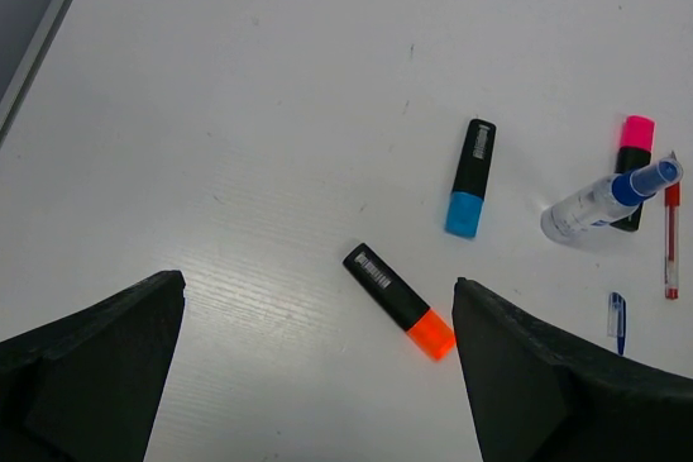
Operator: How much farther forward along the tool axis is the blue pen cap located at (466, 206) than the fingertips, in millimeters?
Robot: 189 mm from the fingertips.
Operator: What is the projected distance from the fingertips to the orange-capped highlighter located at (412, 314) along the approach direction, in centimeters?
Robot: 10.7 cm more.
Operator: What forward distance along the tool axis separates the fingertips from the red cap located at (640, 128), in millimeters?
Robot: Approx. 269 mm.
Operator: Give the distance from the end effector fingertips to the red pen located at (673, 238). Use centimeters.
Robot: It measures 41.3 cm.
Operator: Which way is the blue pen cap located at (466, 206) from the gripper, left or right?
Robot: Confirmed: right.
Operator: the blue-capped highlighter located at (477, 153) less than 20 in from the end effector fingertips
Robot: Yes
